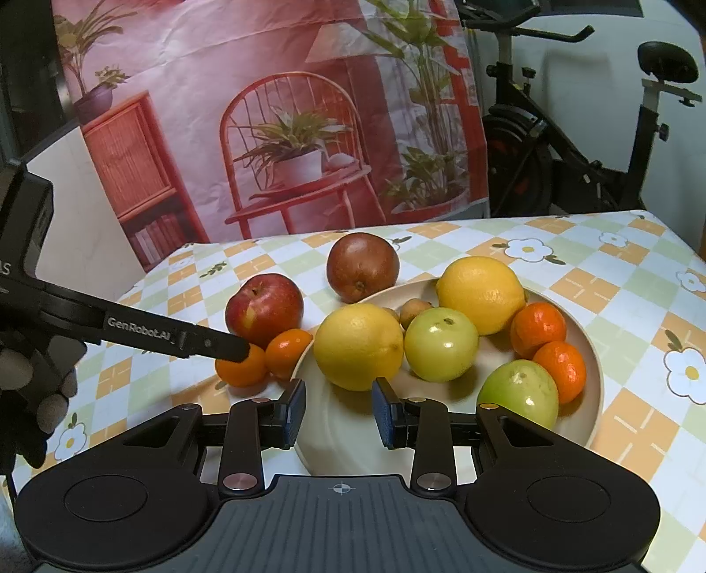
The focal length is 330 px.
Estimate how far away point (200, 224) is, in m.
0.82
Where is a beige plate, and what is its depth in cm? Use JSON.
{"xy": [339, 438], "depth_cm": 18.9}
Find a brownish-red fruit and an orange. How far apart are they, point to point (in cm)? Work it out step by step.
Brownish-red fruit: pixel (364, 263), depth ~ 27.5 cm
Orange: pixel (560, 359), depth ~ 14.7 cm
Difference across the image ~ 11.7 cm
Depth difference = 27.5 - 14.7 = 12.8 cm
Distance = sqrt(difference across the image**2 + depth difference**2) = sqrt(11.7**2 + 12.8**2) = 17.3 cm
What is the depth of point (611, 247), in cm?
27.0
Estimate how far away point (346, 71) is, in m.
0.77
